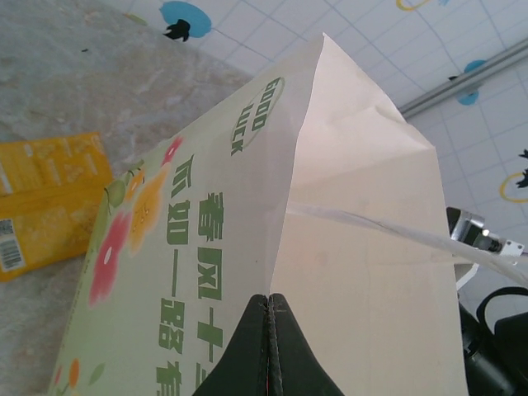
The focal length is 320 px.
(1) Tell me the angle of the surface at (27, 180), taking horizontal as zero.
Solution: roughly 14 deg
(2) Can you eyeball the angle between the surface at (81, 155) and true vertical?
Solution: roughly 78 deg
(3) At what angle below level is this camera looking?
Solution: roughly 42 deg
